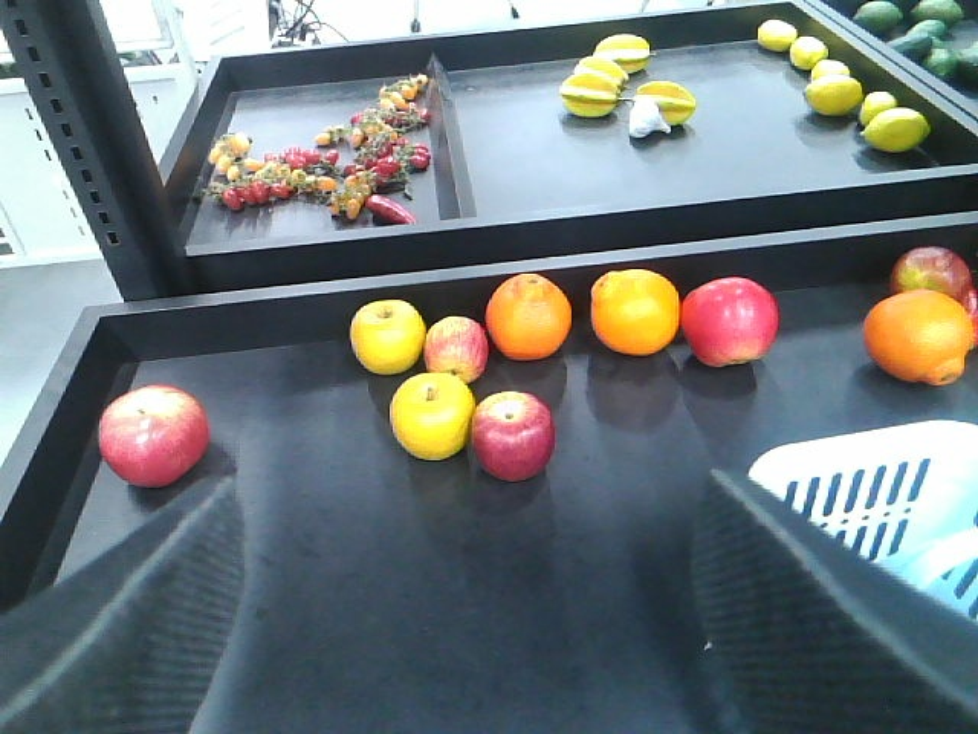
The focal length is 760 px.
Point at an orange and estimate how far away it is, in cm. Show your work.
Pixel: (527, 312)
Edge pixels: (528, 274), (528, 360)
Span in the image = 360 - 274 = 86 px
Physical span ≈ 8.9 cm
Distance from the camera = focal length · physical span / span in the image = 760 · 8.9 / 86 = 78.7 cm
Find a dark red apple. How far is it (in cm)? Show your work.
Pixel: (155, 428)
Edge pixels: (117, 397), (188, 468)
Span in the image = √((188 - 117)² + (468 - 397)²) = 100 px
Physical span ≈ 9.0 cm
Distance from the camera = focal length · physical span / span in the image = 760 · 9.0 / 100 = 68.4 cm
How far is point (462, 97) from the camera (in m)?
1.360
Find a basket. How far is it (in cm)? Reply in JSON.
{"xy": [891, 490], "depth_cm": 54.6}
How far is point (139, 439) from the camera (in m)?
0.657
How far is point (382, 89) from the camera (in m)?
1.345
